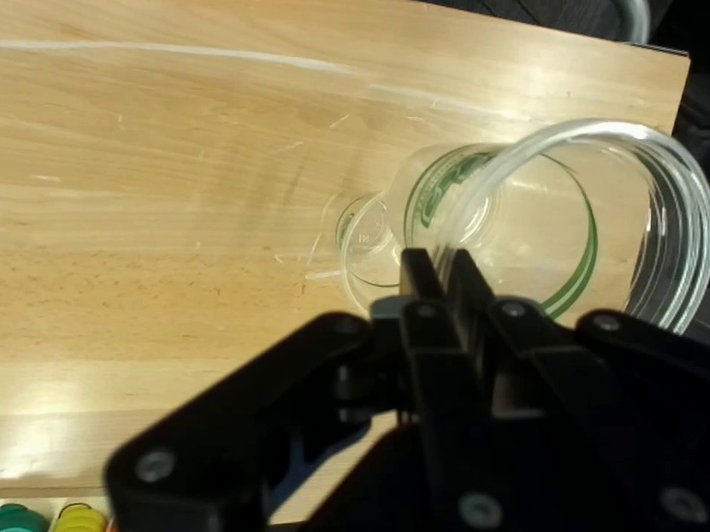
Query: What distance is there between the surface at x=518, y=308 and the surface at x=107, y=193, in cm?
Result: 34
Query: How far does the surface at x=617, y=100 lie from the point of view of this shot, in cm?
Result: 48
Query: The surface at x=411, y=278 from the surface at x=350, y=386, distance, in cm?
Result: 4
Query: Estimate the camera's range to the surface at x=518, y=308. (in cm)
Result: 13
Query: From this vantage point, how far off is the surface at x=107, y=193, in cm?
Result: 38
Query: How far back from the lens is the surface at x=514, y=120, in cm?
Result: 46
